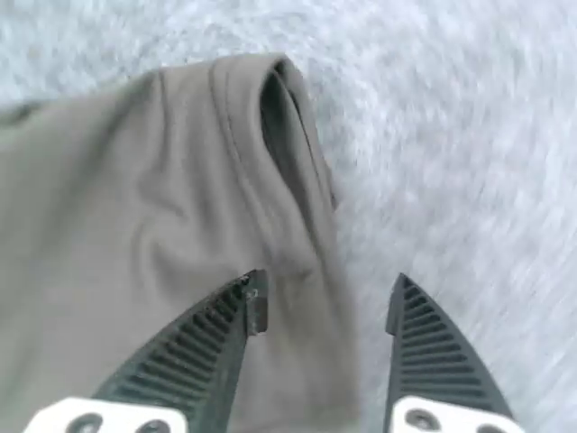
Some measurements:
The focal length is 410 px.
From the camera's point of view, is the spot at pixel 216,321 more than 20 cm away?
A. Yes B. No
B. No
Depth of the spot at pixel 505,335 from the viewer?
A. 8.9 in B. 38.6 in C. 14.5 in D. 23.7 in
A. 8.9 in
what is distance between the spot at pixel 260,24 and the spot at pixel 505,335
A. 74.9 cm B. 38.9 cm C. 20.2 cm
C. 20.2 cm
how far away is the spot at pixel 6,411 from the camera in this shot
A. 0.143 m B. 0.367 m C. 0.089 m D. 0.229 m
A. 0.143 m
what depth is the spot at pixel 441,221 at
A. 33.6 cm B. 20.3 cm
B. 20.3 cm
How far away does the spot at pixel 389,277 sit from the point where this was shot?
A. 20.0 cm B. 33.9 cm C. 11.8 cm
A. 20.0 cm
